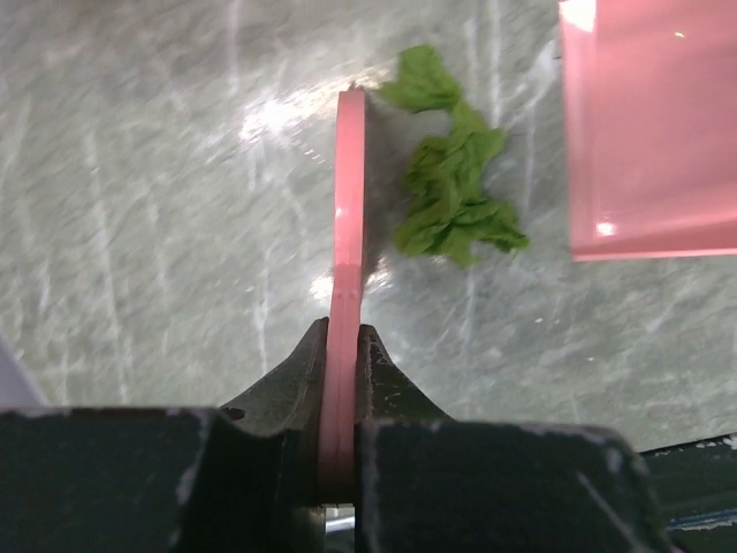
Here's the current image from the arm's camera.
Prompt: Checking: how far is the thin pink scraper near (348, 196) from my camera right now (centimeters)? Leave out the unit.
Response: 15.1

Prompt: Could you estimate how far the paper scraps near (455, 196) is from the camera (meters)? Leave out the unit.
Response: 0.238

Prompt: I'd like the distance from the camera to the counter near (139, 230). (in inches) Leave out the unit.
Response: 11.2

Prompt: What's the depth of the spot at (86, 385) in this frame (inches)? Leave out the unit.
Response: 12.8

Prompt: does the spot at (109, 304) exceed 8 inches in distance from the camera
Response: Yes.

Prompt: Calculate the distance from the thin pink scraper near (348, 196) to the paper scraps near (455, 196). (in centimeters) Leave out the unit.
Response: 10.2

